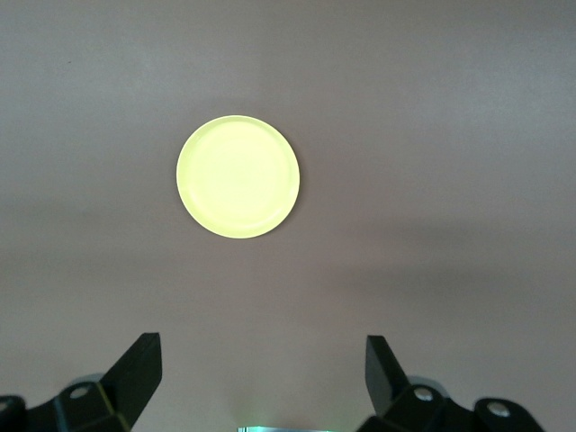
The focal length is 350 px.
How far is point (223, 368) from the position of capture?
0.611 m

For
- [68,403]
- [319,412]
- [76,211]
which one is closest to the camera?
[68,403]

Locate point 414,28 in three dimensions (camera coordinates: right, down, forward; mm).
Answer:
(178, -271, 494)

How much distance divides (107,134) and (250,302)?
35.0 cm

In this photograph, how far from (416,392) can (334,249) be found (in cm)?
46.0

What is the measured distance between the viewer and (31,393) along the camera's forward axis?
628mm

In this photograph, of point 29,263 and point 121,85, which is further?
point 29,263

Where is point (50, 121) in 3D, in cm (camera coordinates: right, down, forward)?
(-36.8, -14.7, 53.0)

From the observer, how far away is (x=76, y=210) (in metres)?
0.557

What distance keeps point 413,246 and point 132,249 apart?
0.457 meters

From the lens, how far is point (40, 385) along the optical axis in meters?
0.625

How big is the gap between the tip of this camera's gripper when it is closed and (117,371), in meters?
0.067

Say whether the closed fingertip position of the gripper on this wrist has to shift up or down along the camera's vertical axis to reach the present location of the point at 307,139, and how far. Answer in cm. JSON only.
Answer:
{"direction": "up", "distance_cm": 17.9}

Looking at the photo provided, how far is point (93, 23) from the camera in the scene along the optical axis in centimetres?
50.1

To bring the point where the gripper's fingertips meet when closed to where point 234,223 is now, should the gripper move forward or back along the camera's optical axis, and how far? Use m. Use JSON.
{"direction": "forward", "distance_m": 0.385}

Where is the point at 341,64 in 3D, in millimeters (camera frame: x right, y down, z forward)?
(75, -223, 506)

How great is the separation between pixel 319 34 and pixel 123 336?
58.4 centimetres

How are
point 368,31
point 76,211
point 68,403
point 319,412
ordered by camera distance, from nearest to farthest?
point 68,403 < point 368,31 < point 76,211 < point 319,412

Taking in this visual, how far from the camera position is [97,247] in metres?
0.570

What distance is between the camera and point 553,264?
1.841 ft

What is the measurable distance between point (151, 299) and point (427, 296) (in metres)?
0.463

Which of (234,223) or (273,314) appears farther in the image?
(273,314)

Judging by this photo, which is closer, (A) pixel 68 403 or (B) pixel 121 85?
(A) pixel 68 403

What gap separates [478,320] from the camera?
582 millimetres

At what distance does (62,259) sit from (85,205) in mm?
105

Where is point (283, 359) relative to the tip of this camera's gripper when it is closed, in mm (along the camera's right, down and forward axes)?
(-2, 188, 441)

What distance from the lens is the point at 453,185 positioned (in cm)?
53.9
